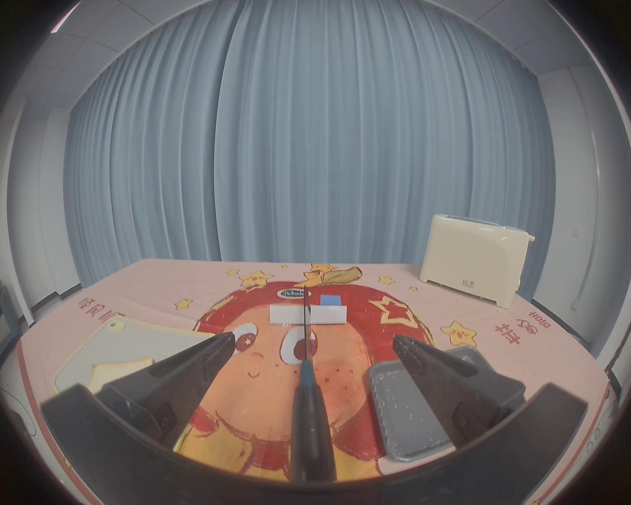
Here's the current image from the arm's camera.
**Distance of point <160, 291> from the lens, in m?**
0.296

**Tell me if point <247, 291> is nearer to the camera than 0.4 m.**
yes

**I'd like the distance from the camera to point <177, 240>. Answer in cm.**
98.1

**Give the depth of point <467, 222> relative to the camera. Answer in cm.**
27.0

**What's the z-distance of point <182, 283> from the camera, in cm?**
34.2

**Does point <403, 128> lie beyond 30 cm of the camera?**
yes

